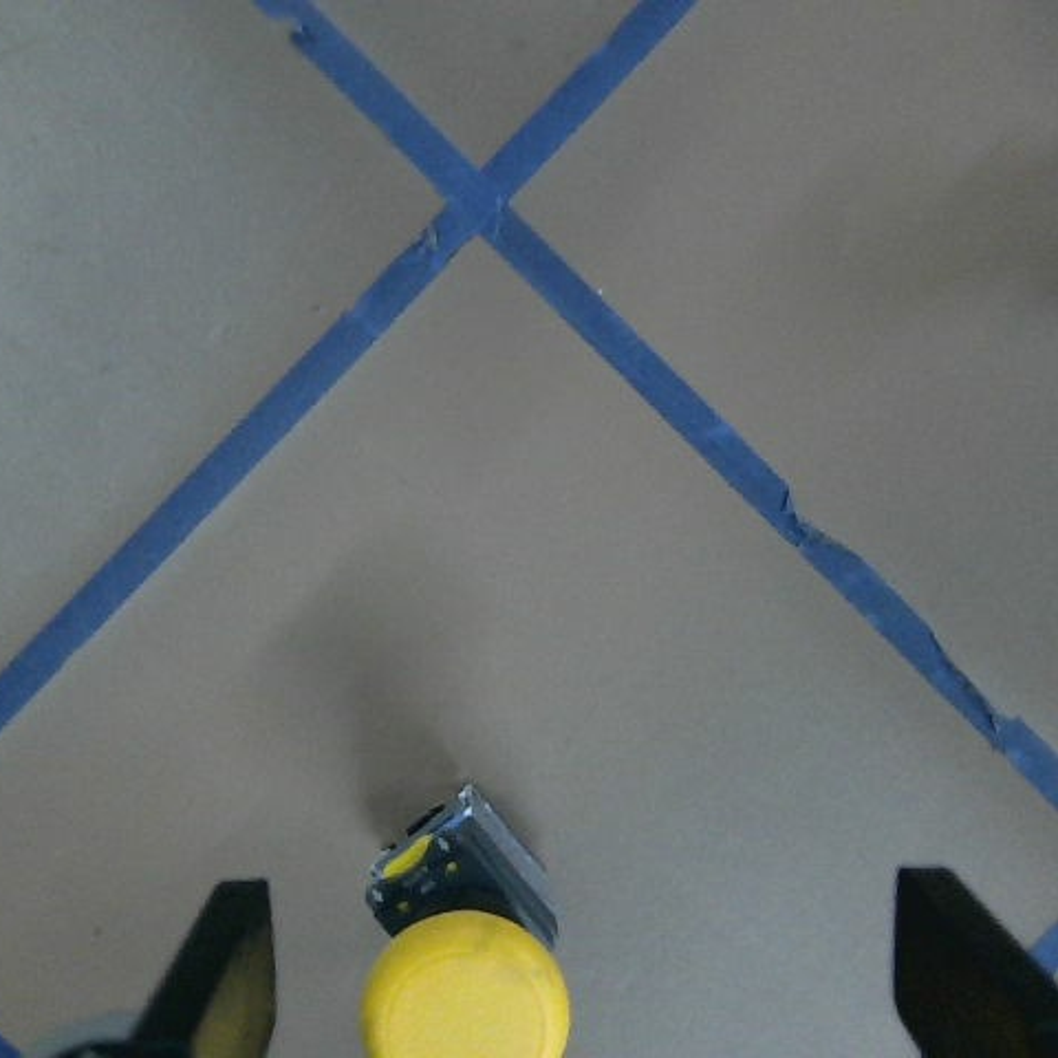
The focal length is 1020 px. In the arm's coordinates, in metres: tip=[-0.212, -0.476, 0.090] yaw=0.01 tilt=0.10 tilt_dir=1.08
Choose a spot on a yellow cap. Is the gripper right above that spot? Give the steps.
Yellow cap: at (463, 986)
Going straight down, the gripper lands at: (531, 754)
Gap right in the picture ≈ -0.018 m
Gap up in the picture ≈ -0.024 m
Picture right, in the arm's axes = (cos(yaw), sin(yaw)) = (cos(0.01), sin(0.01)) = (1.000, 0.010)
Picture up, in the arm's axes = (-sin(yaw), cos(yaw)) = (-0.010, 1.000)
Move = gap right × picture right + gap up × picture up = -0.018 × (1.000, 0.010) + (-0.024) × (-0.010, 1.000) = (-0.018, -0.024) m
Target = tip + move = (-0.212, -0.476) + (-0.018, -0.024) = (-0.230, -0.500) m
Length of the move = √((-0.018)² + (-0.024)²) = 0.030 m
Lined up (within 0.02 m)? 0.030 ≥ 0.02, so no
